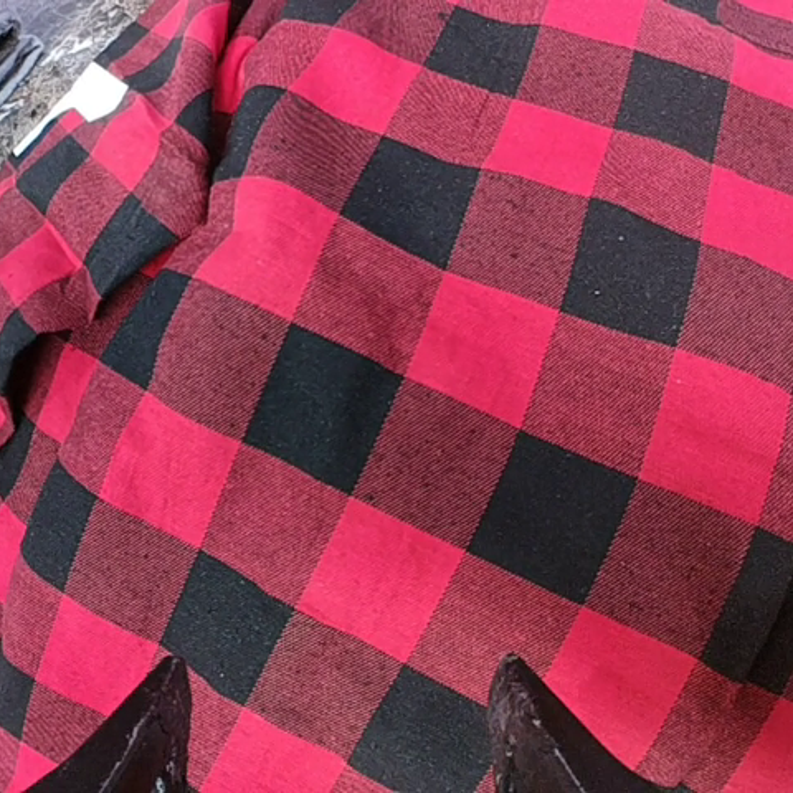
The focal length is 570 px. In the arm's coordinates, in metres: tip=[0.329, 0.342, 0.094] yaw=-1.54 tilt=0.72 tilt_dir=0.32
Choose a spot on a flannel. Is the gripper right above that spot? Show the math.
Flannel: pixel (432, 339)
Where the gripper would land: (401, 623)
Offset right in the image: about 0.013 m
Offset up in the image: about 0.088 m
Image right, in the arm's axes = (cos(yaw), sin(yaw)) = (cos(-1.54), sin(-1.54)) = (0.031, -1.000)
Image up, in the arm's axes = (-sin(yaw), cos(yaw)) = (1.000, 0.031)
Move = offset right * image right + offset up * image up = 0.013 * (0.031, -1.000) + 0.088 * (1.000, 0.031) = (0.088, -0.010) m
New position = tip + move = (0.329, 0.342) + (0.088, -0.010) = (0.417, 0.332) m
Distance to move = sqrt(0.088^2 + (-0.010)^2) = 0.089 m
Lined up (within 0.02 m)? 0.089 >= 0.02, so no
